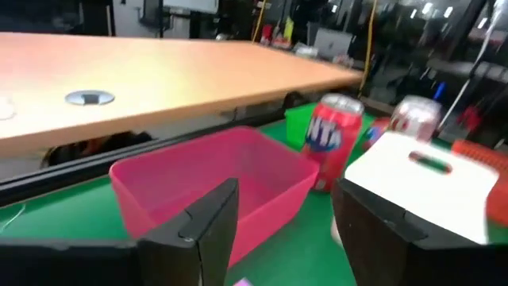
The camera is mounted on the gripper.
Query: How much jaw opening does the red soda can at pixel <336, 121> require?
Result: about 6 centimeters
